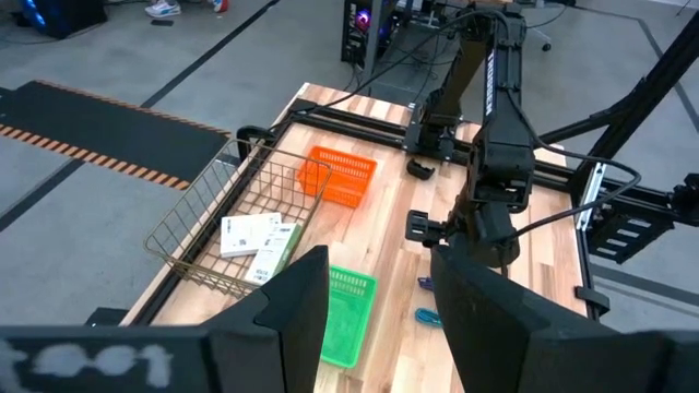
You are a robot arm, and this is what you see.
The point at (221, 199) is less than 1.6 metres from camera, true? (yes/no) Answer: yes
The point at (362, 50) is less than 5 metres from camera, true? (yes/no) Answer: yes
The point at (42, 30) is less than 5.8 metres from camera, true? (yes/no) Answer: yes
The point at (315, 20) is less than 4.4 metres from camera, true? (yes/no) Answer: yes
